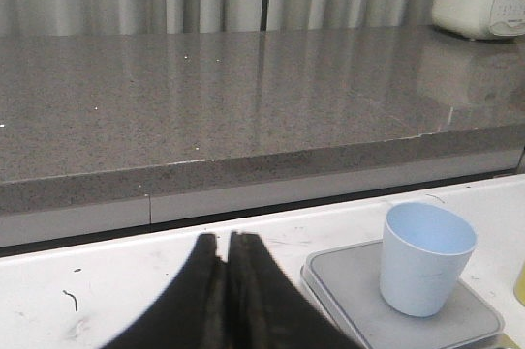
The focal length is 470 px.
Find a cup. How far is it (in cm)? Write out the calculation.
Pixel: (420, 284)
Edge pixels: (393, 306), (442, 208)
Apparent span = √((442 - 393)² + (306 - 208)²) = 110 px
True span ≈ 10.2 cm
Distance = focal length × true span / apparent span = 470 × 10.2 / 110 = 43.6 cm
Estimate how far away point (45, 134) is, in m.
0.613
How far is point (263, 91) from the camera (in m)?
0.796
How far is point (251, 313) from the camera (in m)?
0.084
